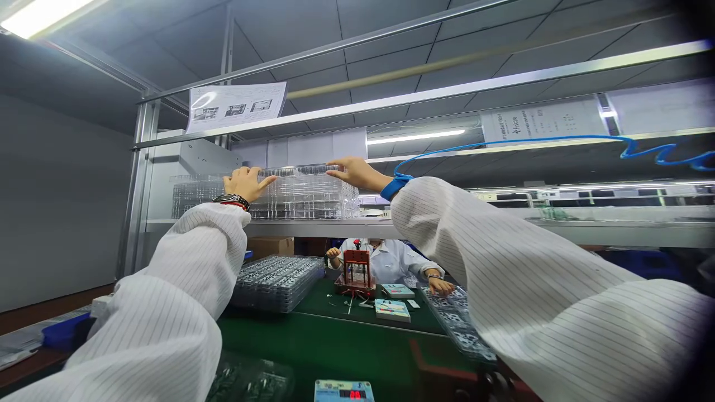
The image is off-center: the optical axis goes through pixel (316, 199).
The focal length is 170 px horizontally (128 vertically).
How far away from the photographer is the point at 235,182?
0.368 meters

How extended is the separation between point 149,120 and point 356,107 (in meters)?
0.744

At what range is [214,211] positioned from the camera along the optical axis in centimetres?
24.5

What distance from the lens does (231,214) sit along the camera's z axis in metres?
0.256

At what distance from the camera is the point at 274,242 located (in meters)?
2.313

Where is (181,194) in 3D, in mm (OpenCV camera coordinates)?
(-409, -19, 527)

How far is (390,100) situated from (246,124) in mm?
345

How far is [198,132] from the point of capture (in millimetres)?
513

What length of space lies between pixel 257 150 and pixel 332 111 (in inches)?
32.75

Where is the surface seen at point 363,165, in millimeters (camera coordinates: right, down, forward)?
(83, -78, 308)

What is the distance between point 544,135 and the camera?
0.614 metres

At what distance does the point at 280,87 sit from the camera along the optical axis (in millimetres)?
505

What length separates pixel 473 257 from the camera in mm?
144

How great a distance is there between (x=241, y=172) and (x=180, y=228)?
20.1 centimetres

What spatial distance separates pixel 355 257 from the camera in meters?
0.918

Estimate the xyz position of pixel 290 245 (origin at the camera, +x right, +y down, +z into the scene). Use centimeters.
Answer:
(-40.3, 92.7, 265.4)
